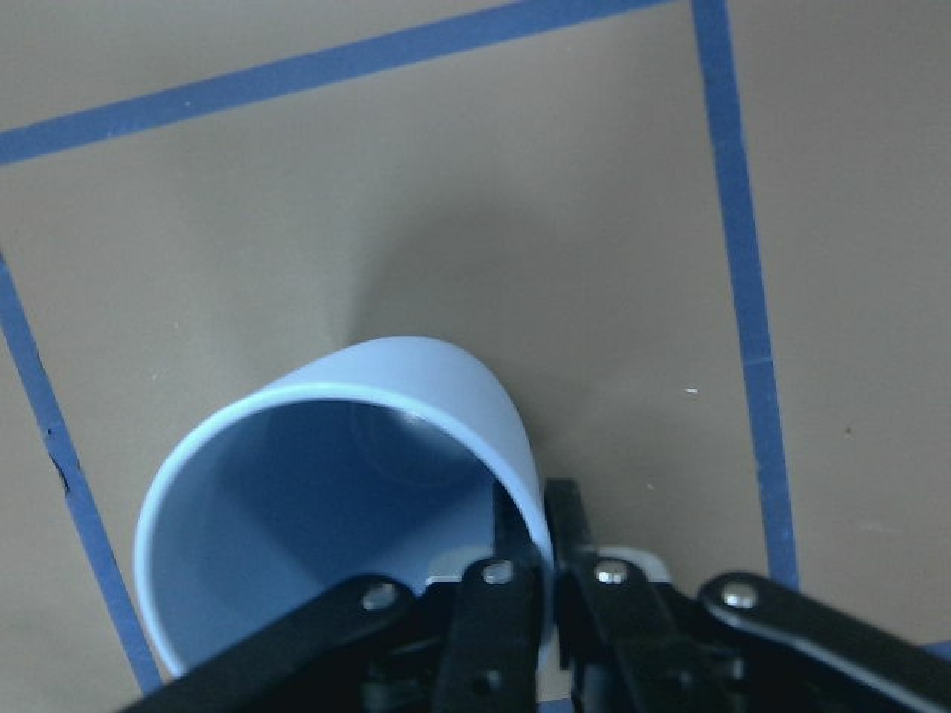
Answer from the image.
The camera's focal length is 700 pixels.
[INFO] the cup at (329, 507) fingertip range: 73 mm
